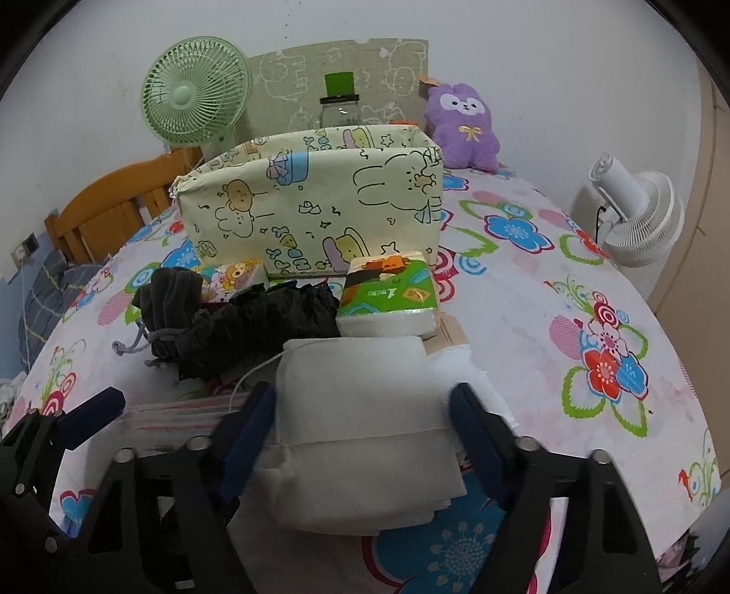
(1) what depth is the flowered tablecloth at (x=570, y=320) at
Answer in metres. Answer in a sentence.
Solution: The distance between the camera and the flowered tablecloth at (x=570, y=320) comes out to 0.166 meters.
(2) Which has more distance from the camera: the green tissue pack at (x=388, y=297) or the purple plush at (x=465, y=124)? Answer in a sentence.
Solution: Given the purple plush at (x=465, y=124) and the green tissue pack at (x=388, y=297), the farther one from the lens is the purple plush.
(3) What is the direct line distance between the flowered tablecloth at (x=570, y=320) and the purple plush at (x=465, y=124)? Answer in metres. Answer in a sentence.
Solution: The distance separating the flowered tablecloth at (x=570, y=320) and the purple plush at (x=465, y=124) is roughly 0.419 meters.
